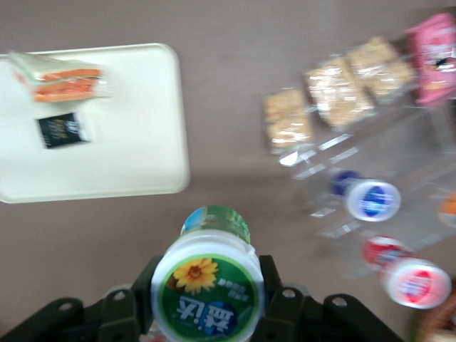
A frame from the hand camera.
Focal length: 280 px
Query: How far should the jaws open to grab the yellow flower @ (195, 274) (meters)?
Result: 0.018
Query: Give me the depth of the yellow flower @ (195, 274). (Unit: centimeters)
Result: 11.9
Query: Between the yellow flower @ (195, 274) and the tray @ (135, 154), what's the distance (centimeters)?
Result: 43.4
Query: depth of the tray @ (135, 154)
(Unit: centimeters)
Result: 51.4
